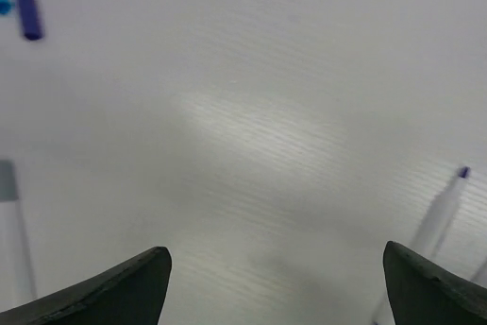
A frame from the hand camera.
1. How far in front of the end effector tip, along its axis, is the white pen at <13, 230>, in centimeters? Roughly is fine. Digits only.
8
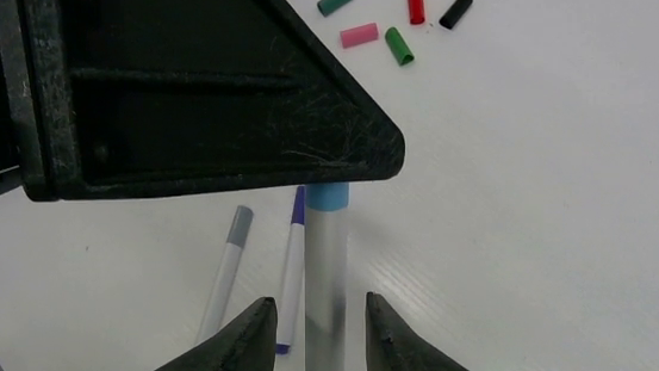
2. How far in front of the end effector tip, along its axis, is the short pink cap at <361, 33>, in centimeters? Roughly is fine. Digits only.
29
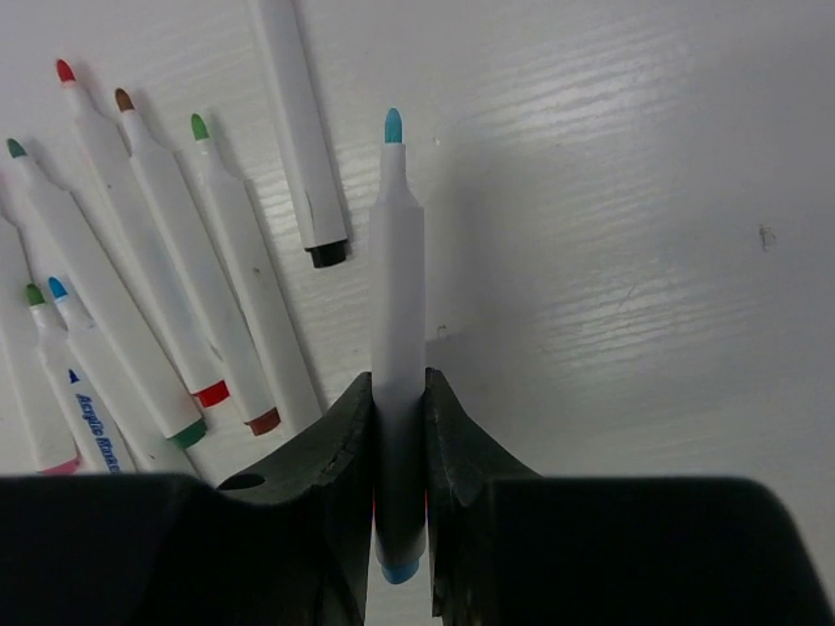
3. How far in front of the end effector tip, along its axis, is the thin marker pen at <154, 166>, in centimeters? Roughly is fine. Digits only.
5
